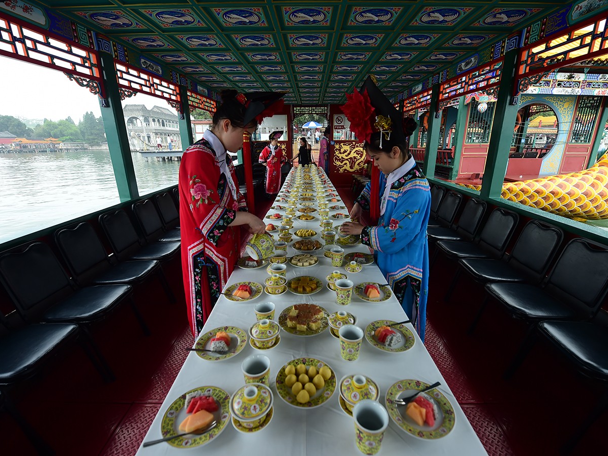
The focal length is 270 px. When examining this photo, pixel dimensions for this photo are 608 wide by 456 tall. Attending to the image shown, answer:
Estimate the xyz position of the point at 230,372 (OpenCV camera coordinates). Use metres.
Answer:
(-0.29, 0.57, 1.04)

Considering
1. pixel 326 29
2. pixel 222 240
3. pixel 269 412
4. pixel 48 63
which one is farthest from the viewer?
pixel 326 29

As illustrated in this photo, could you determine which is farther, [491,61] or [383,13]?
[491,61]

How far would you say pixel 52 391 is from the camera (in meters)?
2.04

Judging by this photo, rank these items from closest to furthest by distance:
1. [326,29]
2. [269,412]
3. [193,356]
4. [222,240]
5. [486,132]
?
1. [269,412]
2. [193,356]
3. [222,240]
4. [326,29]
5. [486,132]

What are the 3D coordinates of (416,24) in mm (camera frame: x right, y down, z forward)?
(1441, -2603, 3388)

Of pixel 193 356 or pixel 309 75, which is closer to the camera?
pixel 193 356

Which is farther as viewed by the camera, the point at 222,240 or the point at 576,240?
the point at 576,240

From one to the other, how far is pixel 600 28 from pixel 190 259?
4278 millimetres

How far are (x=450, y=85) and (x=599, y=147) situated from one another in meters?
8.66

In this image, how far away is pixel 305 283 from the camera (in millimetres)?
1625

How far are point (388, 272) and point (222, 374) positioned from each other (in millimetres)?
1321

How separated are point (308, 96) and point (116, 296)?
8819 millimetres

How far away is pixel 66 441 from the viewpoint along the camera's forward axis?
5.62 ft

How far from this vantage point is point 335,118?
10743 mm

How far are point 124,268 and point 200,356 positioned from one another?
2.28 metres

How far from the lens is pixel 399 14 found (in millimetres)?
3146

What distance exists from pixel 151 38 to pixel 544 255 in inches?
217

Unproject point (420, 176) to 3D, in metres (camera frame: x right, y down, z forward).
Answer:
(0.75, -0.33, 1.71)

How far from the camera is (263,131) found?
13896mm

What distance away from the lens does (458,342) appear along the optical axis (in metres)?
2.54

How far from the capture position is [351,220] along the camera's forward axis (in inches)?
104

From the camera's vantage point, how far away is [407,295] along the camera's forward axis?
189cm
